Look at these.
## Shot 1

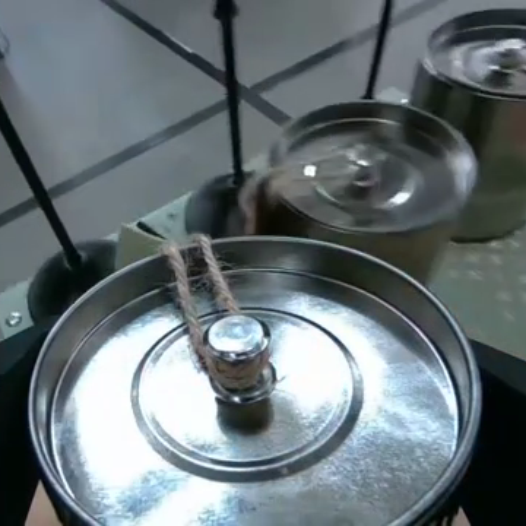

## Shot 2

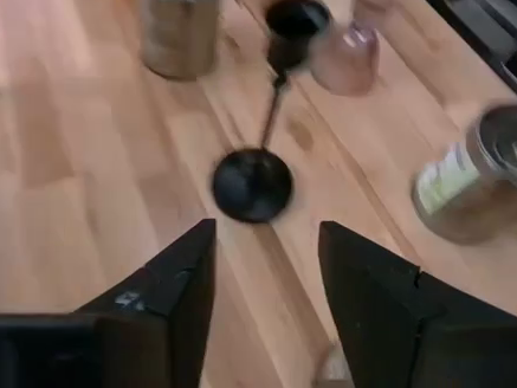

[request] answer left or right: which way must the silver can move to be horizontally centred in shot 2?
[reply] left
